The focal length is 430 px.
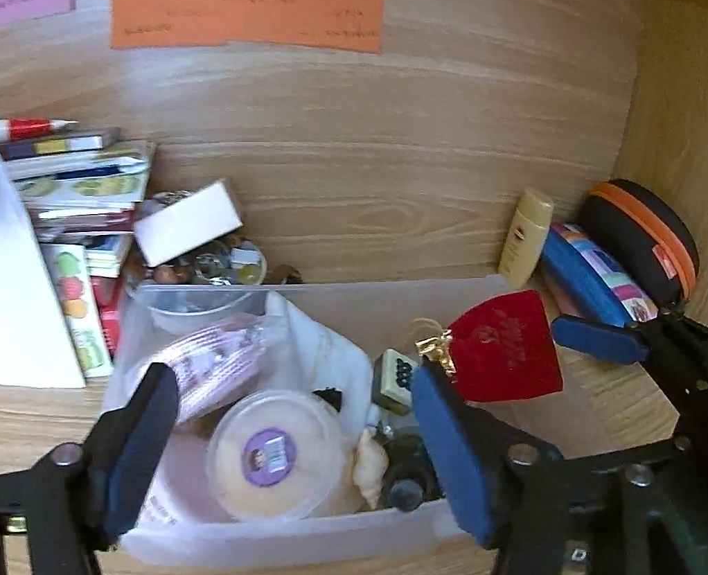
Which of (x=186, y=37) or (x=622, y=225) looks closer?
(x=186, y=37)

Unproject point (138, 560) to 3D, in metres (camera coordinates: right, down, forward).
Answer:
(-0.108, 0.149, 0.172)

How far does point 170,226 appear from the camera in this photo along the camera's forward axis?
262mm

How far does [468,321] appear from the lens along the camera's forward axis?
262 millimetres

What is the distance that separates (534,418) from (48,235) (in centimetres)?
31.8

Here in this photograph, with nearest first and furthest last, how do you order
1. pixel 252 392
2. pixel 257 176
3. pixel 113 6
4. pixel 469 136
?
pixel 252 392, pixel 113 6, pixel 257 176, pixel 469 136

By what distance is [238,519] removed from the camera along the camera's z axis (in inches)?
6.08

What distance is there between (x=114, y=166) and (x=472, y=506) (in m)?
0.265

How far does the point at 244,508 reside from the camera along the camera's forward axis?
159mm

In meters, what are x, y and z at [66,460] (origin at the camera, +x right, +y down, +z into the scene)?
(-0.054, 0.035, 0.064)

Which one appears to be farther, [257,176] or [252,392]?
[257,176]

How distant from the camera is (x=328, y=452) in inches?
6.56

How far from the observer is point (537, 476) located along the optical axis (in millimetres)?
72

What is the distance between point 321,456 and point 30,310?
198mm

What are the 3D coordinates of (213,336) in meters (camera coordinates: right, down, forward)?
(-0.060, 0.022, 0.176)

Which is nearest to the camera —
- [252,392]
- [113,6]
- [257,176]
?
[252,392]

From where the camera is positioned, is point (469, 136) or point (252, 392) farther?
point (469, 136)

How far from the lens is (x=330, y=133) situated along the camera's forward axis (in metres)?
0.328

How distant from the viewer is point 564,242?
0.390 meters

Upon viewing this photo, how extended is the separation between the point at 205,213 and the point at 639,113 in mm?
461

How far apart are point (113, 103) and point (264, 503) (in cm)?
28.8

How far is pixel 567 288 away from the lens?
37.8cm

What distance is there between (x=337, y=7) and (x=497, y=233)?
279mm
